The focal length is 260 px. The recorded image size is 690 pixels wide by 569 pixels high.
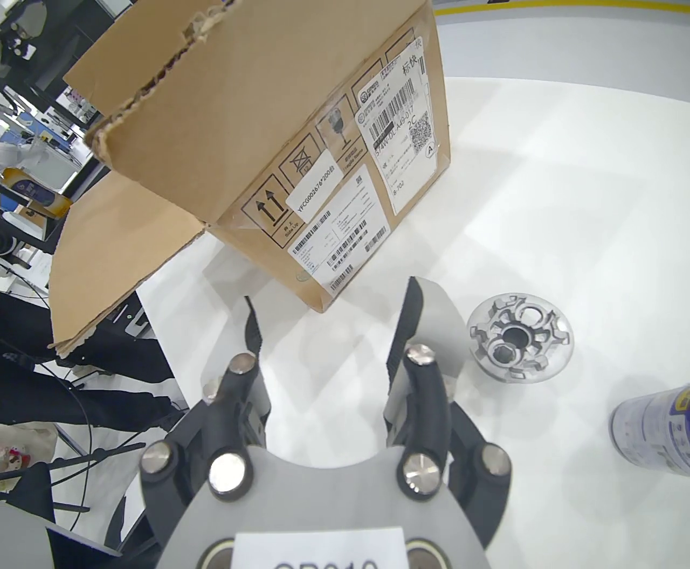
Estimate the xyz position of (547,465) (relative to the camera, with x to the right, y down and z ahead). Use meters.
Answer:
(0.140, 0.123, 0.166)

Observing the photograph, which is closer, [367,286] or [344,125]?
[344,125]

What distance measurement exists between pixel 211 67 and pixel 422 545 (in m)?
0.170

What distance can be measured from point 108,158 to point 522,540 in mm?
308

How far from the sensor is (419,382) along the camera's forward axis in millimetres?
77

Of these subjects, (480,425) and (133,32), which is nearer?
(480,425)

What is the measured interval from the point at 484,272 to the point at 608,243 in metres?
0.101

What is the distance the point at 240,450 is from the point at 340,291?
0.770 feet

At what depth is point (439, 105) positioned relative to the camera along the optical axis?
233 millimetres

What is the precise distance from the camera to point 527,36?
4.141 ft

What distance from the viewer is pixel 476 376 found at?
208 mm

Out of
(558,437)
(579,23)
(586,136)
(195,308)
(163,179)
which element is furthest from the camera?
(579,23)

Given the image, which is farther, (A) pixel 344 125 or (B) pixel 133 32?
(B) pixel 133 32

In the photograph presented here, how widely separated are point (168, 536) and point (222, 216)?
0.142 m

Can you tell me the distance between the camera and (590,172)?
23.2 cm

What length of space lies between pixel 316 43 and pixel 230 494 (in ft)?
0.621

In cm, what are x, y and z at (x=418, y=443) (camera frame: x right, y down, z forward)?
(1.9, 4.0, 6.4)

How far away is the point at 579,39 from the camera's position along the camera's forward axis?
1109 mm

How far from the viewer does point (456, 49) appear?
4.811ft

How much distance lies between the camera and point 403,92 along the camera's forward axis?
199 millimetres

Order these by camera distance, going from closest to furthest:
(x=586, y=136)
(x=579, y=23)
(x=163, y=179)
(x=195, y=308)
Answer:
1. (x=163, y=179)
2. (x=586, y=136)
3. (x=195, y=308)
4. (x=579, y=23)

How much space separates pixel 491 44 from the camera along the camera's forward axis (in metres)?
1.354

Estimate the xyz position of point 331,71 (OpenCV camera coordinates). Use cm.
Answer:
(-0.5, -12.5, 14.9)
